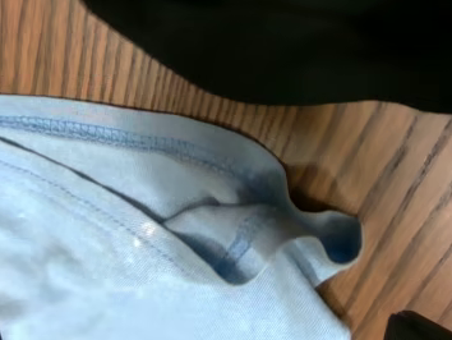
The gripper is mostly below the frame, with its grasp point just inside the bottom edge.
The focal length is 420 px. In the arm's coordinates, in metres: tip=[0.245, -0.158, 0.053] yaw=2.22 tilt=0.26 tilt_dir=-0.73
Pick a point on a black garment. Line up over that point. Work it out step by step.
Black garment: at (444, 32)
Spot straight below the gripper: (232, 208)
Gap right in the picture ≈ 0.053 m
Gap up in the picture ≈ 0.059 m
Picture right, in the arm's axes = (cos(yaw), sin(yaw)) = (cos(2.22), sin(2.22)) = (-0.605, 0.797)
Picture up, in the arm's axes = (-sin(yaw), cos(yaw)) = (-0.797, -0.605)
Move = gap right × picture right + gap up × picture up = 0.053 × (-0.605, 0.797) + 0.059 × (-0.797, -0.605) = (-0.079, 0.007) m
Target = tip + move = (0.245, -0.158) + (-0.079, 0.007) = (0.166, -0.151) m
Length of the move = √((-0.079)² + 0.007²) = 0.079 m
Lined up already (within 0.02 m)? 0.079 ≥ 0.02, so no
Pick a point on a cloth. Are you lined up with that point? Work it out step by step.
Cloth: at (96, 219)
Spot straight below the gripper: (232, 208)
Gap right in the picture ≈ -0.054 m
Gap up in the picture ≈ -0.015 m
Picture right, in the arm's axes = (cos(yaw), sin(yaw)) = (cos(2.22), sin(2.22)) = (-0.605, 0.797)
Picture up, in the arm's axes = (-sin(yaw), cos(yaw)) = (-0.797, -0.605)
Move = gap right × picture right + gap up × picture up = -0.054 × (-0.605, 0.797) + (-0.015) × (-0.797, -0.605) = (0.045, -0.034) m
Target = tip + move = (0.245, -0.158) + (0.045, -0.034) = (0.290, -0.192) m
Length of the move = √(0.045² + (-0.034)²) = 0.056 m
Lined up (within 0.02 m)? 0.056 ≥ 0.02, so no
